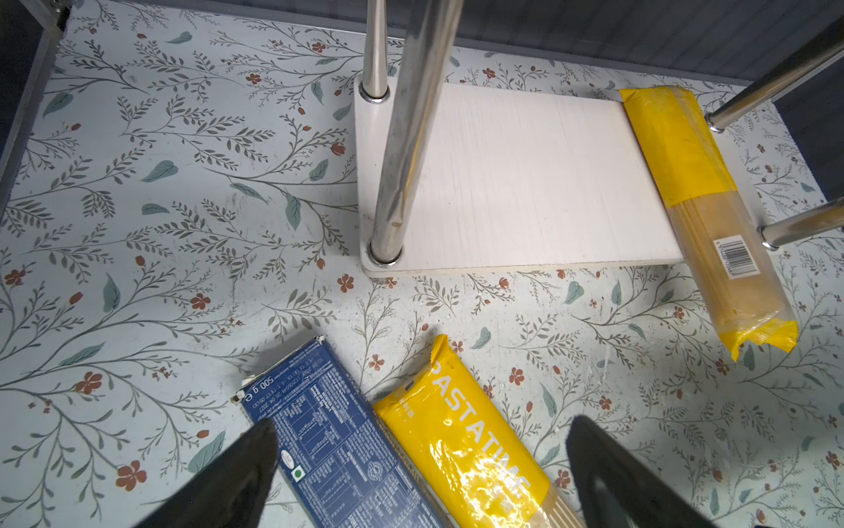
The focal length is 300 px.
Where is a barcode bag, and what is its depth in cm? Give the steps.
Pixel: (719, 240)
Edges: (654, 87), (763, 343)
Apparent size = √((763 − 654)² + (343 − 87)²) = 278 px
True size ≈ 28.2 cm
Distance = focal length × true size ÷ apparent size = 300 × 28.2 ÷ 278 = 30.4 cm
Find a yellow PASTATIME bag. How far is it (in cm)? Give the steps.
Pixel: (446, 424)
Edges: (431, 487), (511, 429)
Apparent size = √((511 − 431)² + (487 − 429)²) = 99 px
True size ≈ 8.3 cm
Distance = focal length × true size ÷ apparent size = 300 × 8.3 ÷ 99 = 25.2 cm
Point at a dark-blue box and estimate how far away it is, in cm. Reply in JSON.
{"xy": [356, 486], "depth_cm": 22.5}
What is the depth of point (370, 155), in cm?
27.6
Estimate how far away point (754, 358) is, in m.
0.38
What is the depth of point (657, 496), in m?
0.06
